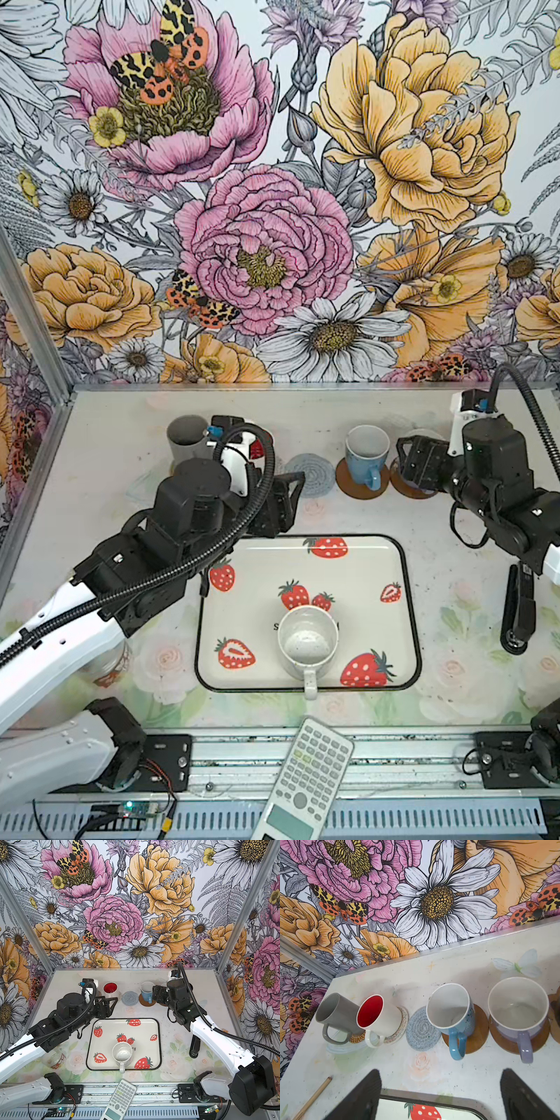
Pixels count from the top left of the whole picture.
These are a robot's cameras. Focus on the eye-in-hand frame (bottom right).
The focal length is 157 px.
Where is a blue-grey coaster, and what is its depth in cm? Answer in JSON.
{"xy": [420, 1031], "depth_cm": 39.9}
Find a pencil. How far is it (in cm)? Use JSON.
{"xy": [313, 1099], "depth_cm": 42.5}
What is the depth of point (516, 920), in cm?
46.2
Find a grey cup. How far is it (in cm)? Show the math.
Pixel: (337, 1014)
Opposite edges: (329, 995), (349, 1040)
Size in pixels = √((349 − 329)² + (1040 − 995)²) = 49 px
Physical size ≈ 13.1 cm
Depth = focal length × physical size / size in pixels = 157 × 13.1 / 49 = 42.0 cm
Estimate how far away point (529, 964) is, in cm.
37.7
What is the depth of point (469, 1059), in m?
0.325
